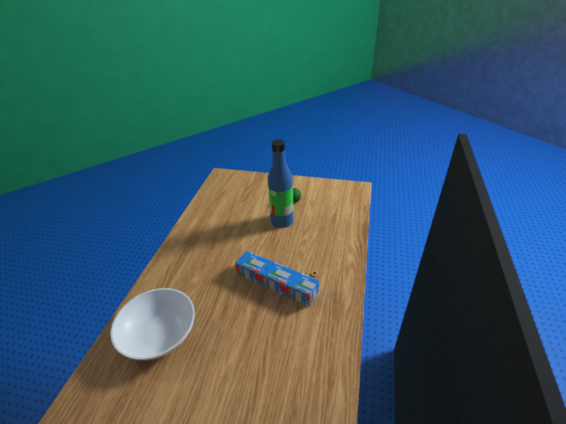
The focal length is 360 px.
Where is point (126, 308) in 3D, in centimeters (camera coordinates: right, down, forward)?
(-30.7, 18.9, 70.5)

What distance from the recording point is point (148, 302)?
0.732m

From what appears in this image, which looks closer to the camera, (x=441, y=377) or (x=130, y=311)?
(x=130, y=311)

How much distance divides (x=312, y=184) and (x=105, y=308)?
4.501ft

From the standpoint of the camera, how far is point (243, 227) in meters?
0.934

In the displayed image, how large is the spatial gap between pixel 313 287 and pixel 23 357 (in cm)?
162.0

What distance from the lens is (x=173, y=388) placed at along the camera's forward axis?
2.023 feet

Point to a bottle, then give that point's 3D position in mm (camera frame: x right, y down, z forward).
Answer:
(280, 187), at (-6, -58, 847)

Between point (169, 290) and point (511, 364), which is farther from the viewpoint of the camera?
point (169, 290)

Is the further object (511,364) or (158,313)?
(158,313)

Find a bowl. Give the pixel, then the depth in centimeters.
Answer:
[153,324], 71.3 centimeters

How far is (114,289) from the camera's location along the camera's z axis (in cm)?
192.4

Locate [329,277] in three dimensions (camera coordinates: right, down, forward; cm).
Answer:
(10.3, 14.5, 79.5)

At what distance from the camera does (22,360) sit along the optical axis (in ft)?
5.333

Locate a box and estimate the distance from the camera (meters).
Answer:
(278,278), 0.750 meters

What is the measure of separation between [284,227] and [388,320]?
1.050m

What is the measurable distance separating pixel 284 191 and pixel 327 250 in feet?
0.572

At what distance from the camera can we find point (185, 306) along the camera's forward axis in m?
0.720

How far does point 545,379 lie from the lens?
43.9 cm

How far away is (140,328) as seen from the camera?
2.317ft
